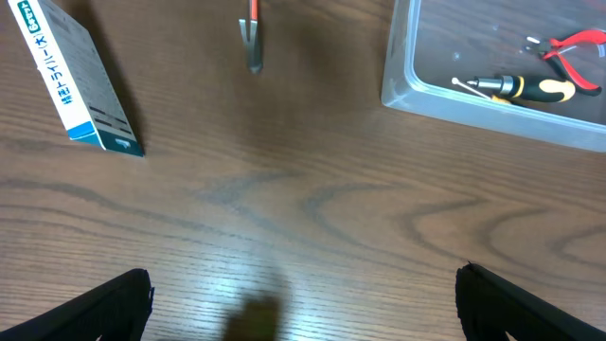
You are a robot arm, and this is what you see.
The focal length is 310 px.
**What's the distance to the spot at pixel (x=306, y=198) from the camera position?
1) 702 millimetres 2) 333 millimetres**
2

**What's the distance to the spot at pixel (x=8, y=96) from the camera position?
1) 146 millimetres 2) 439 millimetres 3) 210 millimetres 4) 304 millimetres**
4

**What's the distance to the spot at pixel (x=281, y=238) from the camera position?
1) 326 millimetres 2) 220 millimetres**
1

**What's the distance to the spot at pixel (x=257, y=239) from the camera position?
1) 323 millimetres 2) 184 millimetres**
1

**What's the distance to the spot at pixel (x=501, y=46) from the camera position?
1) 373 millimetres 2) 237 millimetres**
1

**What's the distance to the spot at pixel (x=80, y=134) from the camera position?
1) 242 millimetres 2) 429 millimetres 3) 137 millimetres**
1

